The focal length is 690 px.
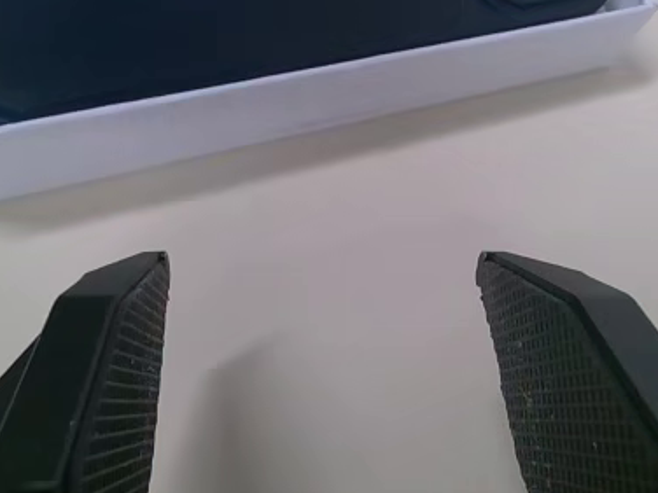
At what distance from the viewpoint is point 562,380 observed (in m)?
0.08

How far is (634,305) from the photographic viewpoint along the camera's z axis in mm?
76

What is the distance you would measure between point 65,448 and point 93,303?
1.9 cm

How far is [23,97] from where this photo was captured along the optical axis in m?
0.13

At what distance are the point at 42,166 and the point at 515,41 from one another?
0.12 meters

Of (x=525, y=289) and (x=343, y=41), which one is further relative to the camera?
(x=343, y=41)

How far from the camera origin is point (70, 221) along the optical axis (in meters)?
0.14

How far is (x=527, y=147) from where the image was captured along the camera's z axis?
18.6cm

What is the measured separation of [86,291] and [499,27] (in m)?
0.13

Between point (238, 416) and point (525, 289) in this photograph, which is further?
point (238, 416)

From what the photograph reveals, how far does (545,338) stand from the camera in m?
0.08

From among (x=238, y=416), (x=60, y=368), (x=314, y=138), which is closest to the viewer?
(x=60, y=368)

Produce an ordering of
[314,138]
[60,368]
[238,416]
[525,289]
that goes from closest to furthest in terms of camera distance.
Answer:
1. [60,368]
2. [525,289]
3. [238,416]
4. [314,138]

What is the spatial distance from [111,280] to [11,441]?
0.03m

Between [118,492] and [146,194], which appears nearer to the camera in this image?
[118,492]

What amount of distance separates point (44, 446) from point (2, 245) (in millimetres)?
90

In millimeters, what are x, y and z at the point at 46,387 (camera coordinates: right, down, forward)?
(-27, 13, 63)

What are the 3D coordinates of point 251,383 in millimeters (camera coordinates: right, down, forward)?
(-15, 25, 128)

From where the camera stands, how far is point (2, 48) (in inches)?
4.95

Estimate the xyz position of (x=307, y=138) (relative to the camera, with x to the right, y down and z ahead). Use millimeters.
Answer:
(-6, -26, 170)

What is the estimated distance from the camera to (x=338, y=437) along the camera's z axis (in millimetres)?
124

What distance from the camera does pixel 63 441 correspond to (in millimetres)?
59

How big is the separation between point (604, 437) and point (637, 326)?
12 mm
